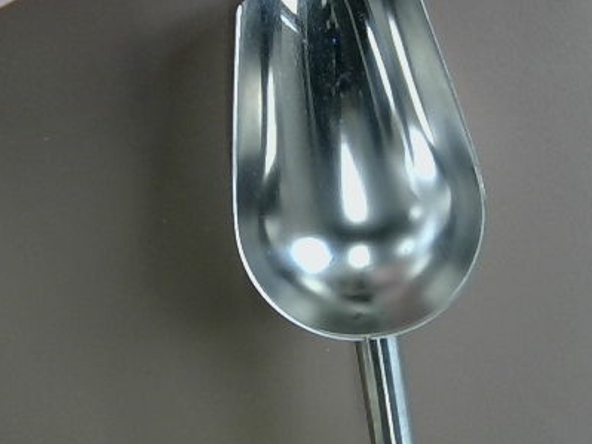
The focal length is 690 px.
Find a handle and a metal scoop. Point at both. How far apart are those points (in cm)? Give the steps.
Handle: at (379, 355), depth ≈ 27.4 cm
Metal scoop: at (359, 187), depth ≈ 28.0 cm
Gap across the image ≈ 6.7 cm
Depth gap = 28.0 − 27.4 = 0.6 cm
Distance = √(gap across the image² + depth gap²) = √(6.7² + 0.6²) = 6.7 cm
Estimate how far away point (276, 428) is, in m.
0.337
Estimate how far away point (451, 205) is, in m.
0.272
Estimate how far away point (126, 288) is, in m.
0.313
